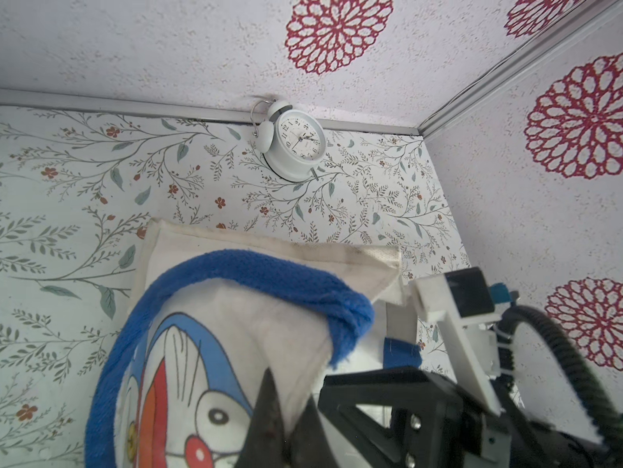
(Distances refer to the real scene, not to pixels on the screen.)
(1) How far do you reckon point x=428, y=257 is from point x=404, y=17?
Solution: ~41.9 cm
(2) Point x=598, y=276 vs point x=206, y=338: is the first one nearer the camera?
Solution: no
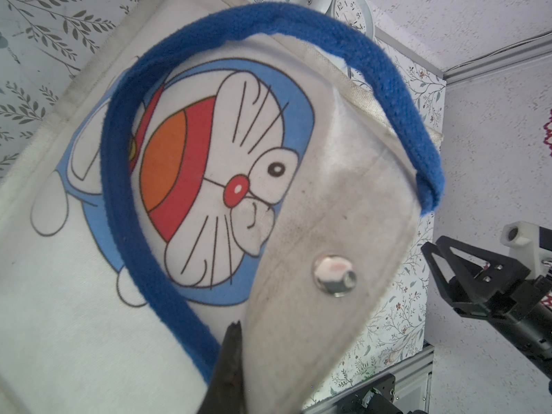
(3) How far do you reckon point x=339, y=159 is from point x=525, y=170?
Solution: ~76.6 cm
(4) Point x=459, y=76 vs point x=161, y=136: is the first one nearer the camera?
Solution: no
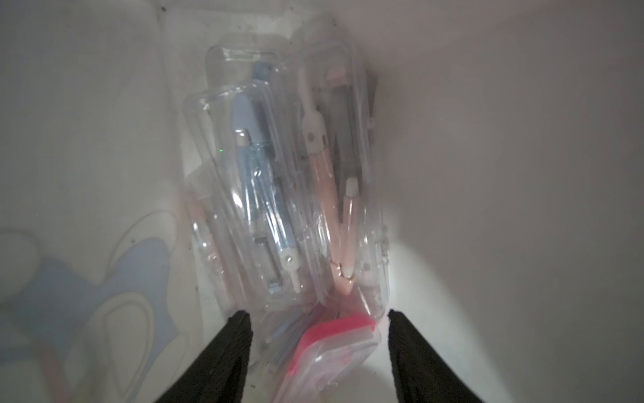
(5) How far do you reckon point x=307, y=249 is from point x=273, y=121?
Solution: ~7.5 cm
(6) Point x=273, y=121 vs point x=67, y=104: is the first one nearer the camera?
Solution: no
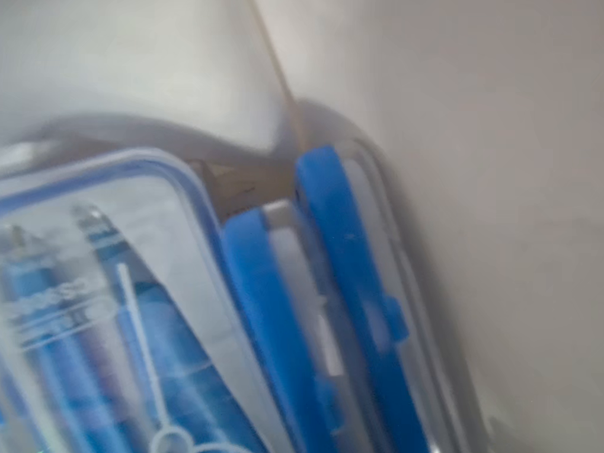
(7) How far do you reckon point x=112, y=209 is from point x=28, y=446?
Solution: ~4.8 cm
